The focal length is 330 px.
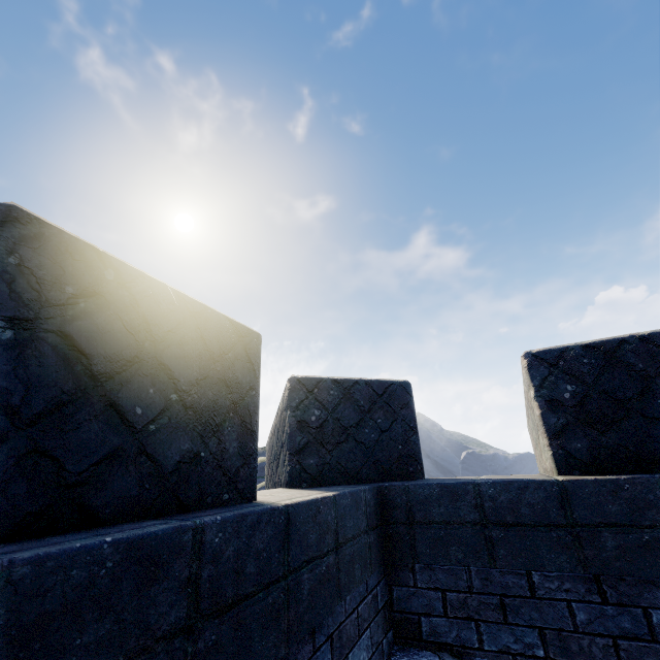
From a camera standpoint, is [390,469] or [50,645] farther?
[390,469]

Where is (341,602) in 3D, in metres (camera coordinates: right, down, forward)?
(0.06, 1.49, 1.81)

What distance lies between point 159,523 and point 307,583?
0.85 m

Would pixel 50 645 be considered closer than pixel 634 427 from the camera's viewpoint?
Yes

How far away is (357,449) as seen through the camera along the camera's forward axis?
10.1ft

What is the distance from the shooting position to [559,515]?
216 cm

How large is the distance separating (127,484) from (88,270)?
785 mm

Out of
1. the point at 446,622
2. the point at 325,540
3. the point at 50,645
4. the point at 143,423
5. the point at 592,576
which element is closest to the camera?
the point at 50,645

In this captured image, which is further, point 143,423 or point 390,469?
point 390,469

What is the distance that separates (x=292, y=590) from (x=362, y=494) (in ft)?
3.27

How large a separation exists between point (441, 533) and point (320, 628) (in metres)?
1.20

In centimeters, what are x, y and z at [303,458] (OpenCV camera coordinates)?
(-23, 112, 289)

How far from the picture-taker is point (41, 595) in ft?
2.30

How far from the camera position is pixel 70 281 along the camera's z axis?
1146 mm

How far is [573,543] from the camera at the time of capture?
2090mm

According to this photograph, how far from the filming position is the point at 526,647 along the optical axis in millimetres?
2035

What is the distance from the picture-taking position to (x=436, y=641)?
2.23 meters

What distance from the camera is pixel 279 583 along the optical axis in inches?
54.4

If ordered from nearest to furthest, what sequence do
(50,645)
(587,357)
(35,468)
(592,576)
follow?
(50,645), (35,468), (592,576), (587,357)

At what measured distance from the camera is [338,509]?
1982 mm

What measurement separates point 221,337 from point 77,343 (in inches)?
27.8

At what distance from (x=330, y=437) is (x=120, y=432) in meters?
2.09

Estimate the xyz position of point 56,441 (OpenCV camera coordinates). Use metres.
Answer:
(-0.84, 0.34, 1.01)
